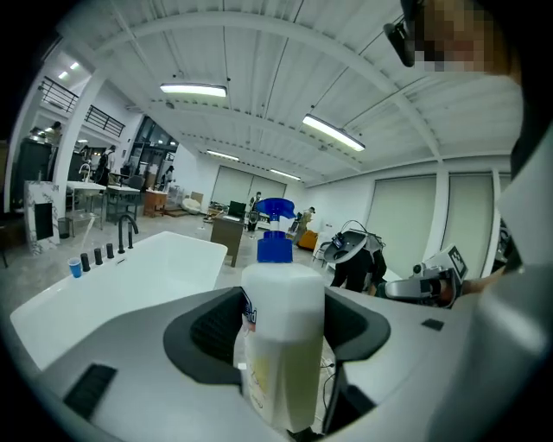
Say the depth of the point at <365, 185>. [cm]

It's 314.8 cm away.

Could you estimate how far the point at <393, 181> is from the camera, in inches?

Somewhere near 95.4 in.

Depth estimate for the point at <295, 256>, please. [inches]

Its depth is about 143.2 in.

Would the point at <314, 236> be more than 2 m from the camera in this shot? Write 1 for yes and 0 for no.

1

